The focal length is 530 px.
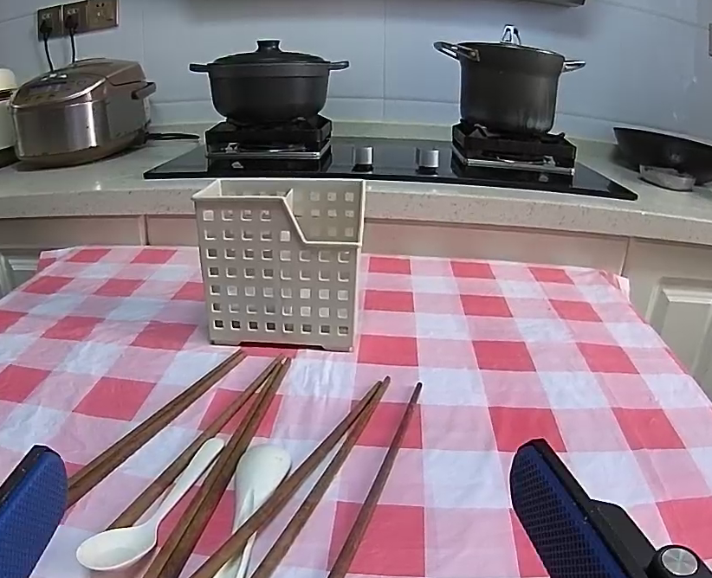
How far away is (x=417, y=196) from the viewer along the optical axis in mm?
718

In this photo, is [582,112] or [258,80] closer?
[258,80]

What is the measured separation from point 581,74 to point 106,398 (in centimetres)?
126.6

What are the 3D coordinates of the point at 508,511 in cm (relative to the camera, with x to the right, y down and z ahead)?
(10.3, 14.3, 31.7)

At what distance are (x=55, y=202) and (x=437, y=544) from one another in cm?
74.7

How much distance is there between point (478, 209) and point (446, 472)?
447 mm

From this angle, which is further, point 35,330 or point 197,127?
point 197,127

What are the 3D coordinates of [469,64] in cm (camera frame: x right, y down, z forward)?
(21.5, -40.9, 90.8)

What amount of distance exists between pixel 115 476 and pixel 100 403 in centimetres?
9.5

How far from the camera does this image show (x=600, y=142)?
1.240m

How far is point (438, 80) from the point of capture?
1214 millimetres

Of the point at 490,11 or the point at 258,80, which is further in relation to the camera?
the point at 490,11

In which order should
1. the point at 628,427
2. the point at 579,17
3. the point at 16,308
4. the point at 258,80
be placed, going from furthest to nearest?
the point at 579,17
the point at 258,80
the point at 16,308
the point at 628,427

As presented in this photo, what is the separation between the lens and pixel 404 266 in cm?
72.5

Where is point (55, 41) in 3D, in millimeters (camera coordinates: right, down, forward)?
(-799, -690, 1180)

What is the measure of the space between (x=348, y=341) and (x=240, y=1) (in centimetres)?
102.9

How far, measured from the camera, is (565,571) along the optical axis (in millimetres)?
85

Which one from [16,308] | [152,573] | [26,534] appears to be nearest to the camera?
[26,534]

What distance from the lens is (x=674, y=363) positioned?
491mm

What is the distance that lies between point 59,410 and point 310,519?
23.8 cm

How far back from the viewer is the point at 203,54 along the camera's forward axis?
3.948 feet

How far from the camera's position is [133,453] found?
1.155 feet

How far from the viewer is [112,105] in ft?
3.186
